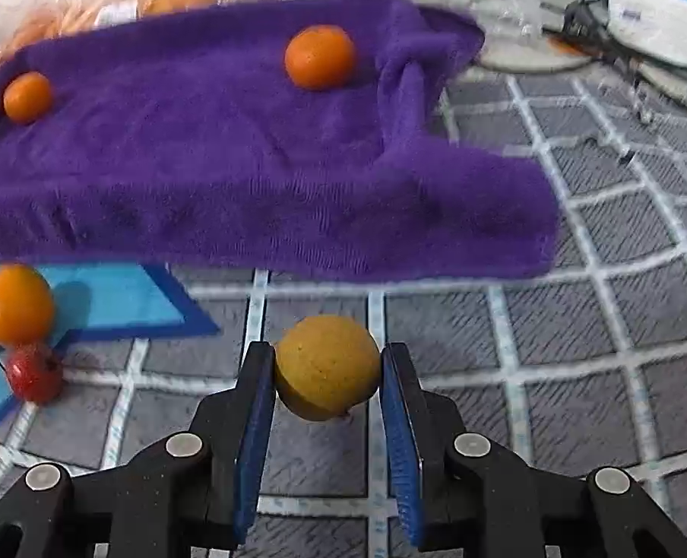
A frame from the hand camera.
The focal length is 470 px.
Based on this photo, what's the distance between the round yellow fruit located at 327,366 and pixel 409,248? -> 6.6 cm
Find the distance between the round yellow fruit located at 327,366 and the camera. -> 11.2 cm
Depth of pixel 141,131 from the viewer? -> 24.2 cm
